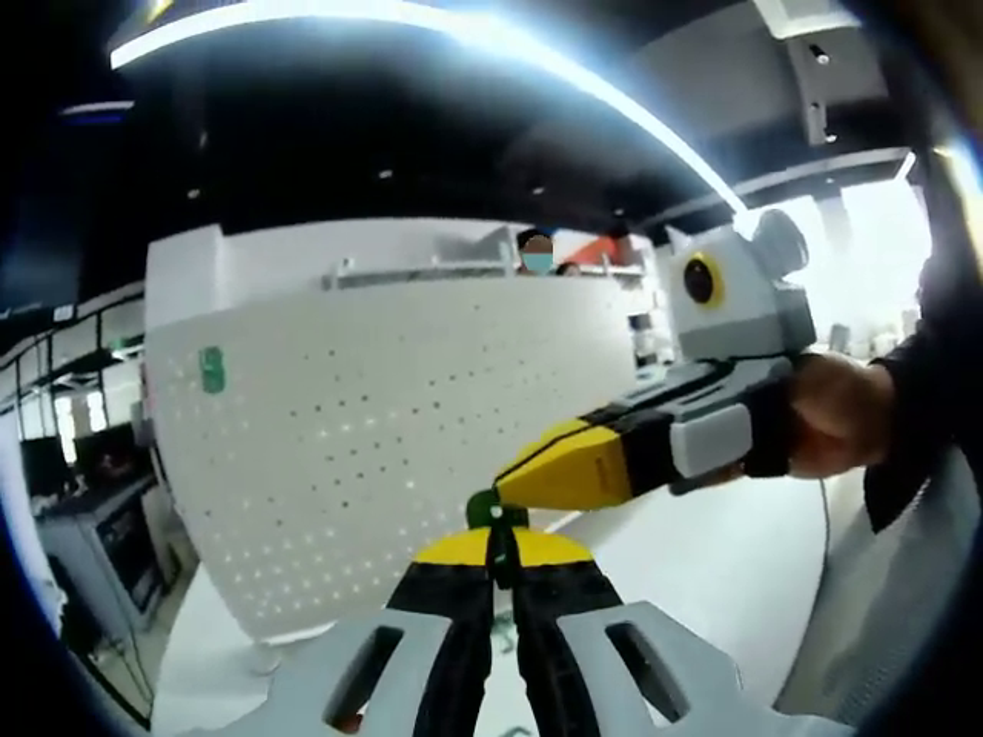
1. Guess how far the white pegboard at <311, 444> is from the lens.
28.1 centimeters
